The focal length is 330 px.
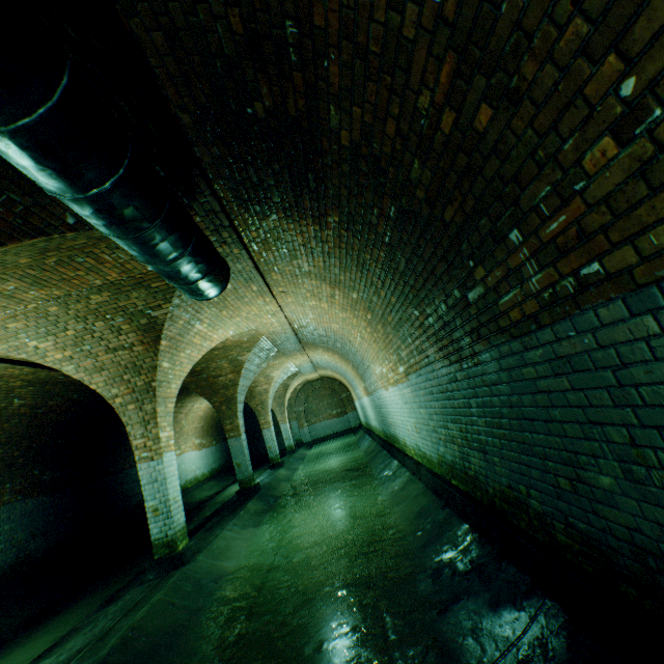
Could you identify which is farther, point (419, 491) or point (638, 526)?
point (419, 491)

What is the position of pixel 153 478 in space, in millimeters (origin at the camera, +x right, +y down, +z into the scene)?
(-3209, 2632, 5953)

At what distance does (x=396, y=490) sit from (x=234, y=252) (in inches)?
221

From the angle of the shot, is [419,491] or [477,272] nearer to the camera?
[477,272]

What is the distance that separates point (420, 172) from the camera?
2318 mm

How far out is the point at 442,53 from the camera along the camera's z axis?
1612 mm

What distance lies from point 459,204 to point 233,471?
2357cm

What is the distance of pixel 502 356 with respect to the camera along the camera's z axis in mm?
2398

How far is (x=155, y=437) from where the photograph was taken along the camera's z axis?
239 inches

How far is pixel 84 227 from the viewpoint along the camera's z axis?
11.2ft

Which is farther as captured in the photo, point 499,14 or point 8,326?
point 8,326

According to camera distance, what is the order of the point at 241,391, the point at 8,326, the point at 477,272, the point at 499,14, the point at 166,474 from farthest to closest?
the point at 241,391 → the point at 166,474 → the point at 8,326 → the point at 477,272 → the point at 499,14

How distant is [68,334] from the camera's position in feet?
17.7

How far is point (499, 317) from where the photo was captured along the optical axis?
89.4 inches

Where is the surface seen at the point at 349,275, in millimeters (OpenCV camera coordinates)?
(261, -861, 5055)

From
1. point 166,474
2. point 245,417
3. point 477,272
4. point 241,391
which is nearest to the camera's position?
point 477,272

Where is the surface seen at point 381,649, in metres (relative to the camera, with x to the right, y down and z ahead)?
(0.46, 2.94, 3.07)

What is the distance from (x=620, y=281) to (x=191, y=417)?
19.4m

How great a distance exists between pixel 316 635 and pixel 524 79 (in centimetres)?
491

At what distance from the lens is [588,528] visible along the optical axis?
2047 millimetres

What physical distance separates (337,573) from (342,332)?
5412 mm

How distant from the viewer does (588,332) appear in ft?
5.18

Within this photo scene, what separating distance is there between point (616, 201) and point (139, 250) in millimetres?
3068
